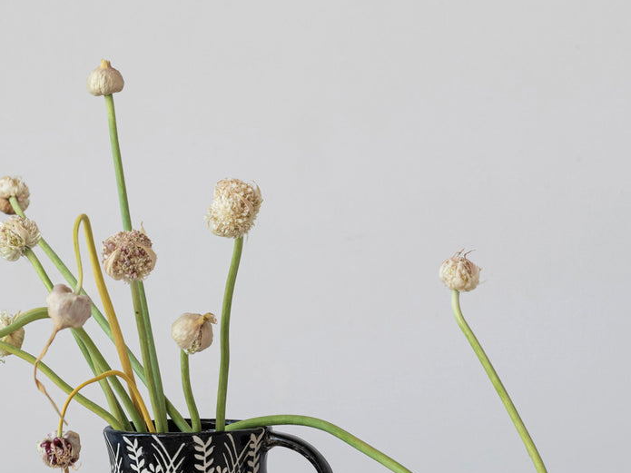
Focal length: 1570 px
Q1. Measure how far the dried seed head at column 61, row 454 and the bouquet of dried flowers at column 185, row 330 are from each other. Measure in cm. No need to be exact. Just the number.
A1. 12

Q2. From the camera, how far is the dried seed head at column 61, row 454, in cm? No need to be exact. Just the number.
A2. 105

